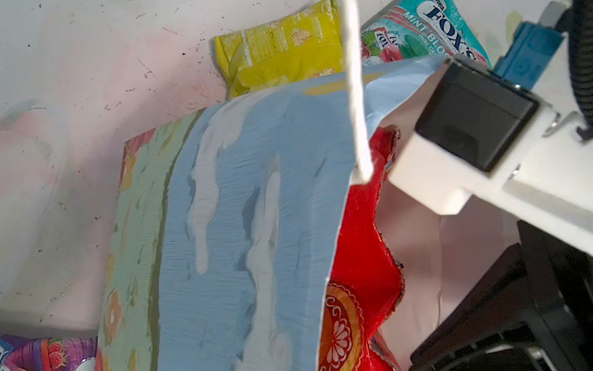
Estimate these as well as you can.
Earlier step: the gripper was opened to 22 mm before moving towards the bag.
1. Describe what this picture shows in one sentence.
A bag painted with a blue and white sky lies on a pale surface with a shiny red item at its opening, several colourful packs around it, and part of a robot gripper at the right.
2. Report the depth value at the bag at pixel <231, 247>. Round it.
~0.14 m
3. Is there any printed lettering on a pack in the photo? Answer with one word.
Yes
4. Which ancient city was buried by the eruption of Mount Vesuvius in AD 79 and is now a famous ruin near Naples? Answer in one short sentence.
The city was Pompeii.
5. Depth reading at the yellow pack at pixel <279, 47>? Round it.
~0.39 m
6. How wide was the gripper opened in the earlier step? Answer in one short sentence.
The gripper was opened to 22 mm.
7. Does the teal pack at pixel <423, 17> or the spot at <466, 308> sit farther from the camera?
The teal pack at pixel <423, 17>
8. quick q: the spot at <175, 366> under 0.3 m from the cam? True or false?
True
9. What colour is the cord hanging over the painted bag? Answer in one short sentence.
The cord is white.
